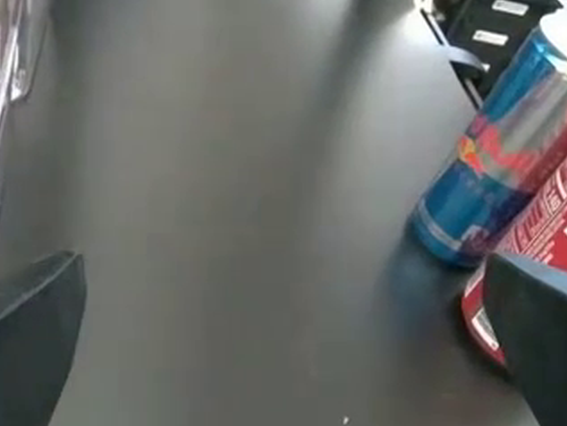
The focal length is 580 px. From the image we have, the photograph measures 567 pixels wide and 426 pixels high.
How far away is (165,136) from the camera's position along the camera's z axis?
343 mm

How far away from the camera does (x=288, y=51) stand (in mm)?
450

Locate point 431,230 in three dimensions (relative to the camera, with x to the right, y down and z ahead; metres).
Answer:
(0.082, 0.009, 0.334)

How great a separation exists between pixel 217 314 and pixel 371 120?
207 mm

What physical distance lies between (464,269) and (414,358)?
73 millimetres

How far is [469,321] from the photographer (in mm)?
304

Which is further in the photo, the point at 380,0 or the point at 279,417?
the point at 380,0

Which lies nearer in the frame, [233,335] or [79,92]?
[233,335]

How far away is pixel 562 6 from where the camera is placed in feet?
2.379

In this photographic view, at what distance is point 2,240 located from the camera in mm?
262

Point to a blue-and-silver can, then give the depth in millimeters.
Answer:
(519,142), 279 millimeters

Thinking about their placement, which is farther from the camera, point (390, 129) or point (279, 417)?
point (390, 129)

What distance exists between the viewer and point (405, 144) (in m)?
0.413

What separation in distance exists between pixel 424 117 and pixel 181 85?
0.186 metres

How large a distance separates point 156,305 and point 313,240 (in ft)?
0.324

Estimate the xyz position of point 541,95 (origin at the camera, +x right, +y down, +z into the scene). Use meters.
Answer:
(0.114, -0.053, 0.264)

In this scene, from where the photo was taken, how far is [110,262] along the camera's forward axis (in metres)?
0.273

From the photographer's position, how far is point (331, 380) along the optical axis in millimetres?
270
